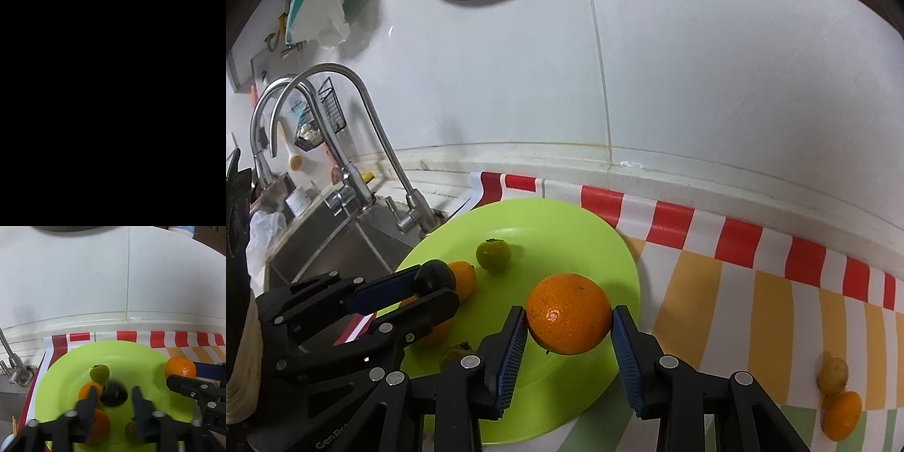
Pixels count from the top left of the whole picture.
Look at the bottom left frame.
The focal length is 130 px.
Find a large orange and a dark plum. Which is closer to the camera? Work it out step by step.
Large orange: at (180, 367), depth ~ 13.1 cm
Dark plum: at (114, 396), depth ~ 11.0 cm
Depths: 11.0 < 13.1
Closer to the camera: dark plum
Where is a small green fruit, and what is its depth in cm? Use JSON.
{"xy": [99, 372], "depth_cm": 17.9}
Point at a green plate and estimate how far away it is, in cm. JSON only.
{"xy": [137, 360], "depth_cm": 21.7}
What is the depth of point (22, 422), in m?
0.137
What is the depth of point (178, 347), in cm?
26.5
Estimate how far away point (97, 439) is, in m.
0.112
